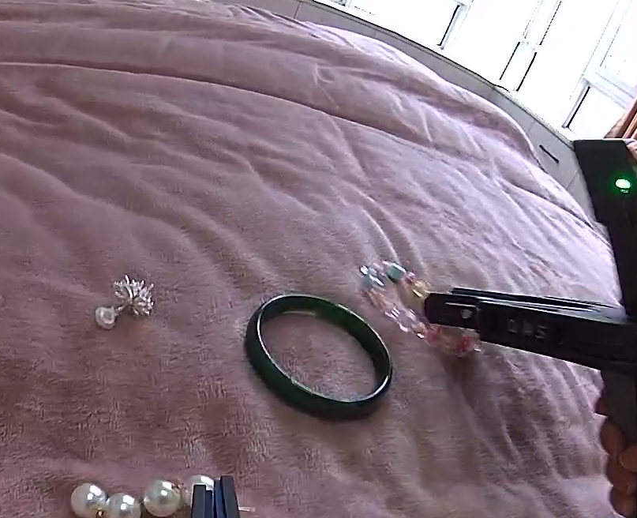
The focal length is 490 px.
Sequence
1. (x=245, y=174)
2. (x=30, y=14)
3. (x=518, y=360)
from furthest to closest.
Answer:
(x=30, y=14) → (x=245, y=174) → (x=518, y=360)

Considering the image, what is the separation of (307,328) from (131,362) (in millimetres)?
94

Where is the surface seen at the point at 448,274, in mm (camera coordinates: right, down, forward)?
(99, 8, 360)

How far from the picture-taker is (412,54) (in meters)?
2.088

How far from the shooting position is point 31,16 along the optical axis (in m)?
0.550

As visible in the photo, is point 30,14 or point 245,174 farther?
point 30,14

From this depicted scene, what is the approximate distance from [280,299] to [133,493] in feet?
0.423

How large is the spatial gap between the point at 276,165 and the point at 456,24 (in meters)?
2.811

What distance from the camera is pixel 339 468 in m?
0.180

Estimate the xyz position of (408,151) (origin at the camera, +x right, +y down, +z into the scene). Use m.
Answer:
(0.114, -0.135, 0.587)

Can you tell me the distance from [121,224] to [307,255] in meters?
0.110

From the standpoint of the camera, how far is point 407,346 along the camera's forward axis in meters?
0.263

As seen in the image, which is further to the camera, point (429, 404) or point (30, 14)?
point (30, 14)

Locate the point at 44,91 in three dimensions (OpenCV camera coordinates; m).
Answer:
(-0.246, -0.177, 0.395)

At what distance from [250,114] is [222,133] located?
0.069 meters

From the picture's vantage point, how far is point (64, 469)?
131 millimetres

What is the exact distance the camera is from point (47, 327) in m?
0.173

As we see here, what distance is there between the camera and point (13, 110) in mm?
354

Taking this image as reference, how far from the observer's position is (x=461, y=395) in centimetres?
25.1

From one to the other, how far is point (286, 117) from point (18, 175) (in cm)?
28.8

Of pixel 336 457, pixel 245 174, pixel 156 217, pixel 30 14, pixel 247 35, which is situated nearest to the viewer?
pixel 336 457

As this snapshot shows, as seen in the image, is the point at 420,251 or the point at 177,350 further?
the point at 420,251

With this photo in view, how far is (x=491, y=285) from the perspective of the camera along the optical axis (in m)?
0.378
